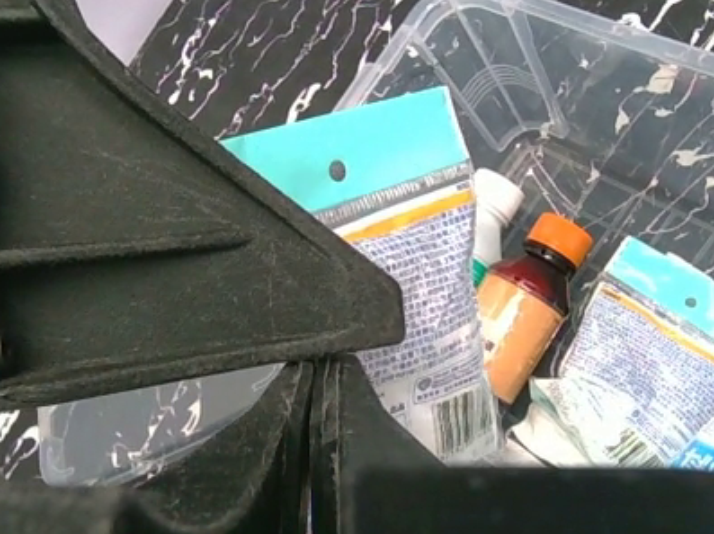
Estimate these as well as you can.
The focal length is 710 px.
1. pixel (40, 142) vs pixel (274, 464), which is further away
Pixel (40, 142)
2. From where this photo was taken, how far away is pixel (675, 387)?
Approximately 0.292 meters
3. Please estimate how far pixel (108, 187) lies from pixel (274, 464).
Approximately 0.063 meters
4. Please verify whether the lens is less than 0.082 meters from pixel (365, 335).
No
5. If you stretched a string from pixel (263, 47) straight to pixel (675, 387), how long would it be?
Approximately 0.386 meters
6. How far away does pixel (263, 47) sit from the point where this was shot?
Approximately 0.539 meters
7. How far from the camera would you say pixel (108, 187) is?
Approximately 0.123 meters
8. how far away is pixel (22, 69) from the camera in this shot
Approximately 0.118 meters
